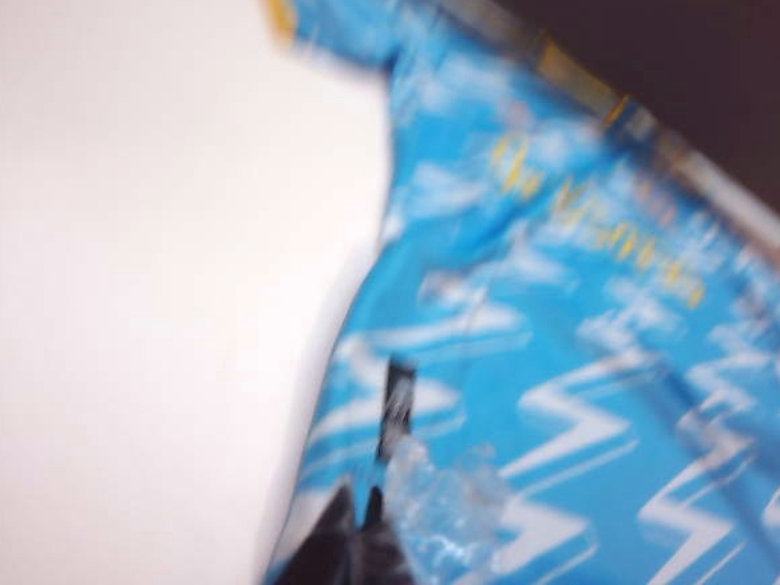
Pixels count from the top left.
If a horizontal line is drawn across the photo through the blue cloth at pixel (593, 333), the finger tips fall below it.
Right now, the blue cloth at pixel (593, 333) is 35 centimetres from the gripper tips.
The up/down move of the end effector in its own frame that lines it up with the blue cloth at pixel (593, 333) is 16 centimetres down.
